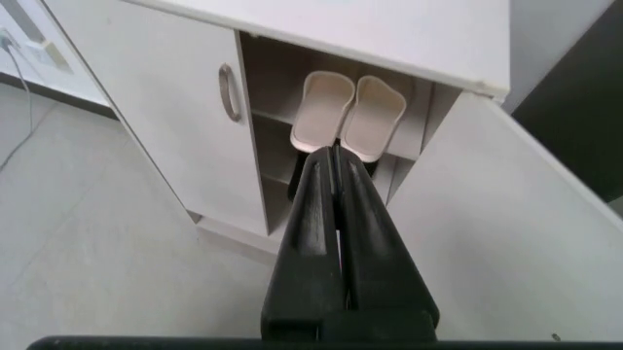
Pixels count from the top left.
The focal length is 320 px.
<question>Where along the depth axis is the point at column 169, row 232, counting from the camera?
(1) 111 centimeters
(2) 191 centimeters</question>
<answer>(1)</answer>
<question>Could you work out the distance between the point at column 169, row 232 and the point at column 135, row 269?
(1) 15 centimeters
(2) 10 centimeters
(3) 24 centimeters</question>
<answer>(1)</answer>
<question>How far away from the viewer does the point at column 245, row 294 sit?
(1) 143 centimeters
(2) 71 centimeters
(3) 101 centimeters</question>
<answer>(3)</answer>
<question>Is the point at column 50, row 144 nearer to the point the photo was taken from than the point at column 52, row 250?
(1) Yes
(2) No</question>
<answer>(2)</answer>
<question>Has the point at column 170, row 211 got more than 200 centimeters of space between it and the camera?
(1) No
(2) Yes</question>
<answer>(1)</answer>
